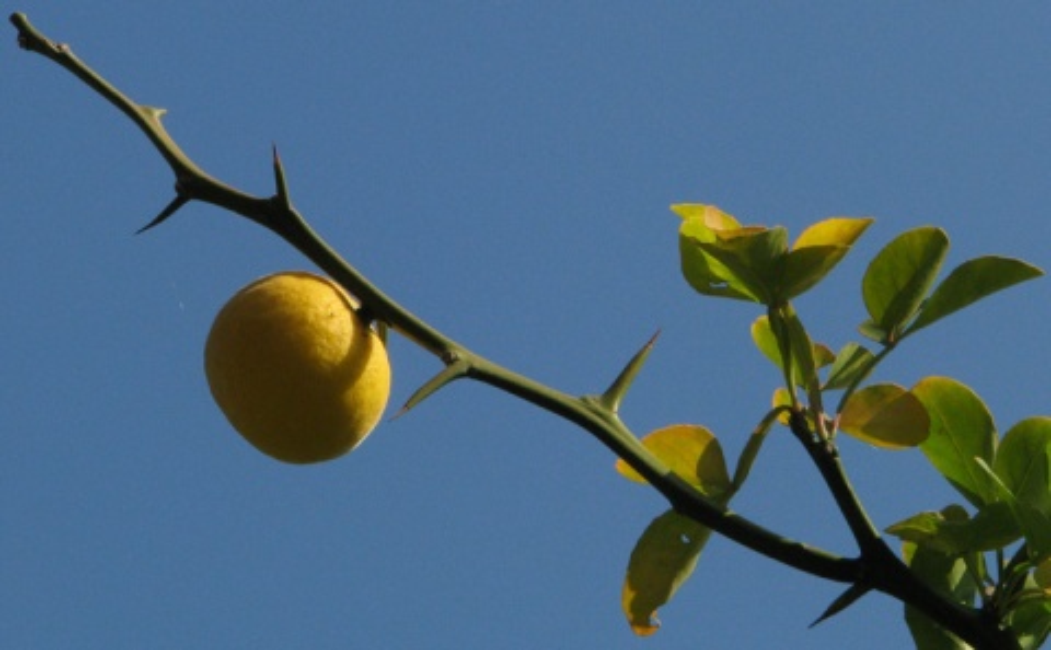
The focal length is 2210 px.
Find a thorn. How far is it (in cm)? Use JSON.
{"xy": [627, 377], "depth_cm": 46.6}
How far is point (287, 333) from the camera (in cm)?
49.7
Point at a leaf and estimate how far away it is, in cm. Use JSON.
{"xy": [973, 285], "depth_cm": 49.7}
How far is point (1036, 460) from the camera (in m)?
0.491
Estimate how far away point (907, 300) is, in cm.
50.2
